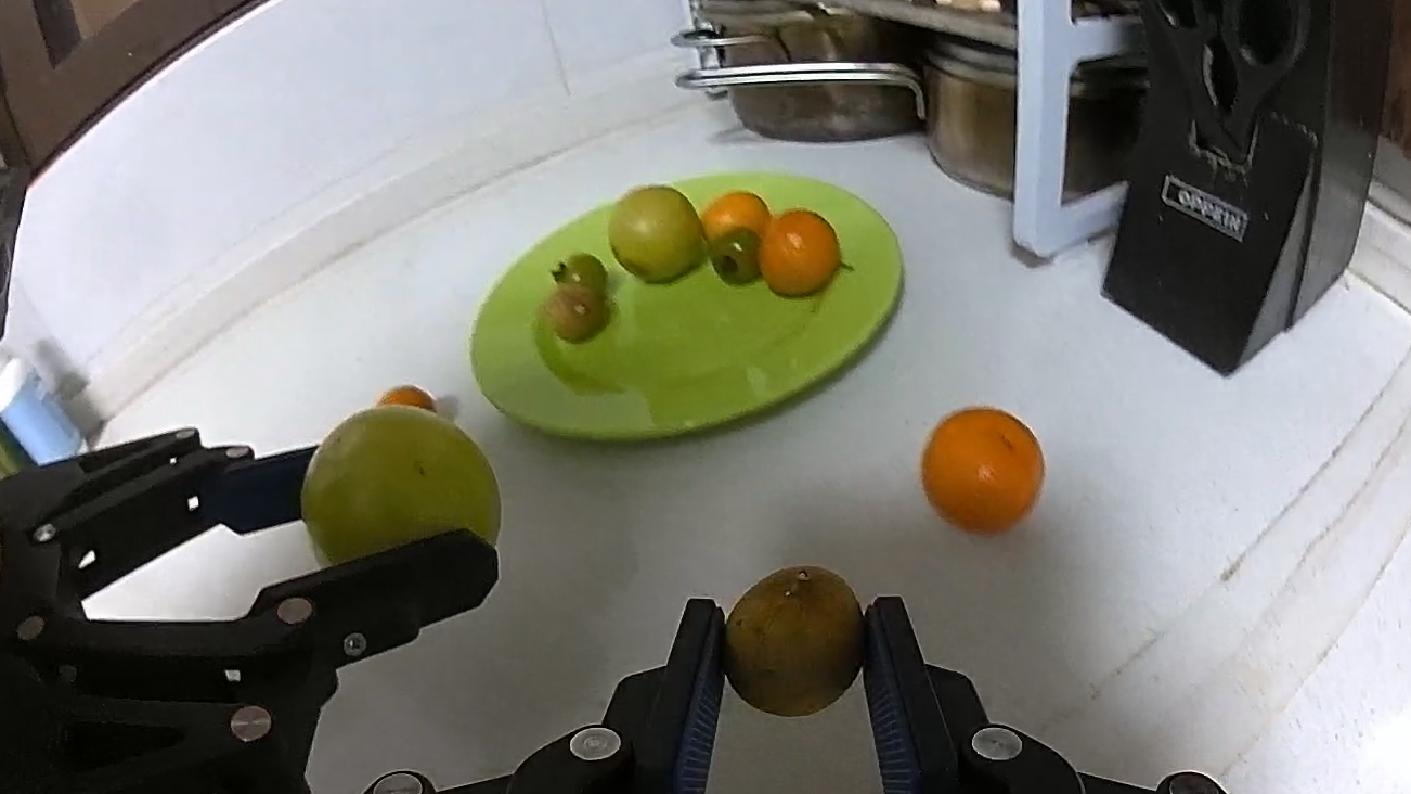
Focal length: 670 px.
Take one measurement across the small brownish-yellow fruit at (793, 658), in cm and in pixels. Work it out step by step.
Physical span ≈ 2.6 cm
Opposite edges: (793, 567), (793, 716)
Span in the image = 716 - 567 = 149 px
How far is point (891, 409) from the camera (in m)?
0.267
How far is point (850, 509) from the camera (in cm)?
23.6
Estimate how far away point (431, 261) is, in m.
0.429
